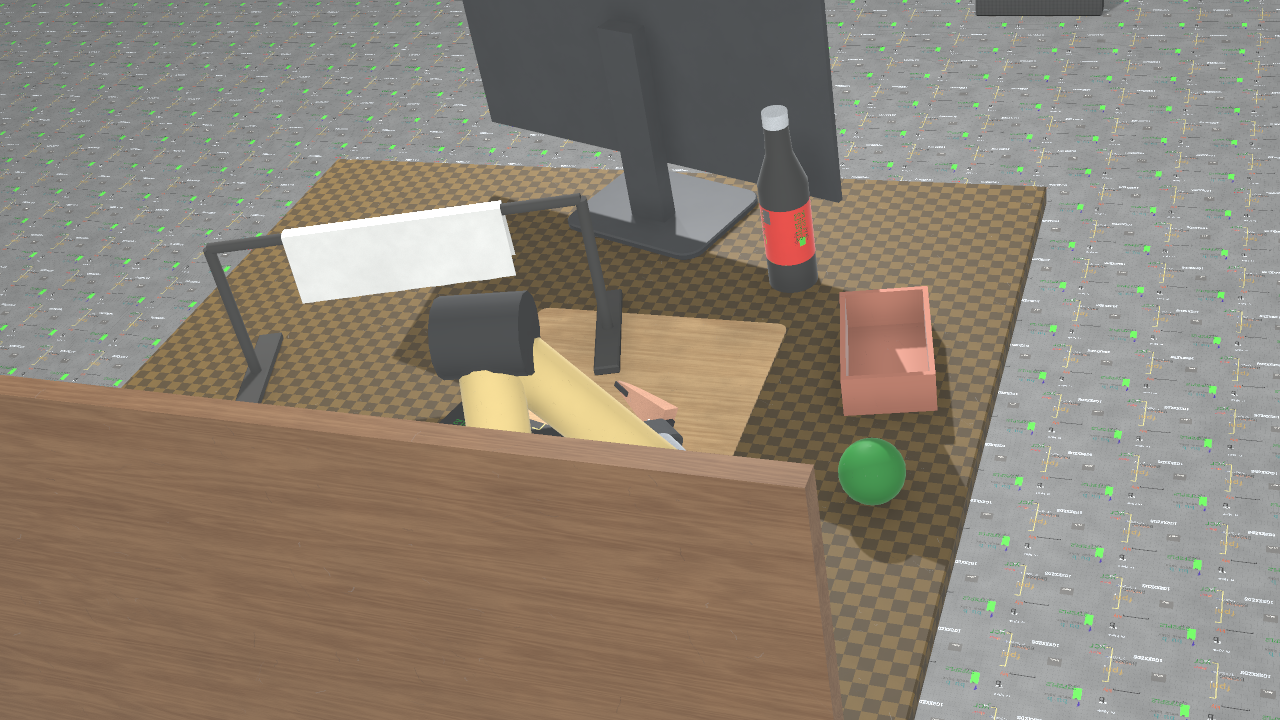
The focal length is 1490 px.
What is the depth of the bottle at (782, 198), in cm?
175.8
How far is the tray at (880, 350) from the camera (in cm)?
165.2
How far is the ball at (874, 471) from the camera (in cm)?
144.6
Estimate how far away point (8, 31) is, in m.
5.383
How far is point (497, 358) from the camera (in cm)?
116.2
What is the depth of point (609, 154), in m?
3.921
